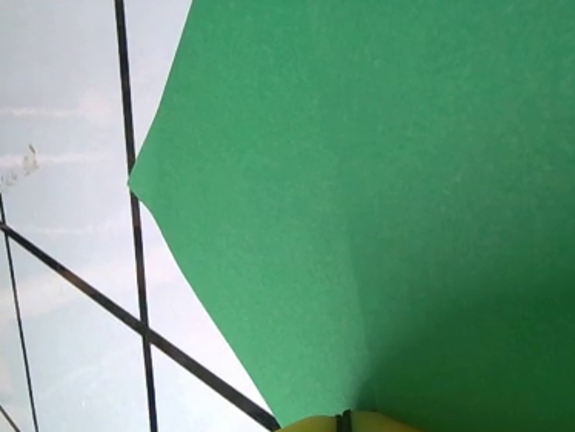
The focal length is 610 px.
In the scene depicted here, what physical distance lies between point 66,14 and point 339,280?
3.85 inches

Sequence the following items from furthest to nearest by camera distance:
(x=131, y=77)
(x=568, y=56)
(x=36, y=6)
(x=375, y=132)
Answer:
1. (x=36, y=6)
2. (x=131, y=77)
3. (x=375, y=132)
4. (x=568, y=56)

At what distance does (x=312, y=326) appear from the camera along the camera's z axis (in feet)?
0.318

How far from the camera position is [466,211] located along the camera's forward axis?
0.071 m

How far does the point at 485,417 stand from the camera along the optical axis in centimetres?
7.5

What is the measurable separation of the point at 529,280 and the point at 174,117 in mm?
74

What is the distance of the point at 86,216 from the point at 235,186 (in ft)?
0.230

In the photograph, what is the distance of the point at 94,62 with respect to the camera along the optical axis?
0.139m

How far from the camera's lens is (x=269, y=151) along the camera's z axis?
0.315ft

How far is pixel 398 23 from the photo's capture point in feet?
0.240

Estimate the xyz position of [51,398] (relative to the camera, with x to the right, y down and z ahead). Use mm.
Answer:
(-83, 65, 219)

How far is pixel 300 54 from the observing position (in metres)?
0.087

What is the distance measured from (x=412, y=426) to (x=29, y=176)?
0.146 metres

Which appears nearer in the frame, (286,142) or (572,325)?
(572,325)

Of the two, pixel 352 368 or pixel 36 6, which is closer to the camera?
pixel 352 368

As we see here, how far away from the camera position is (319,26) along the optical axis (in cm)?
8.3

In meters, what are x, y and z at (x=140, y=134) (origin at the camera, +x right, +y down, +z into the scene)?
(-0.030, -0.017, 0.129)
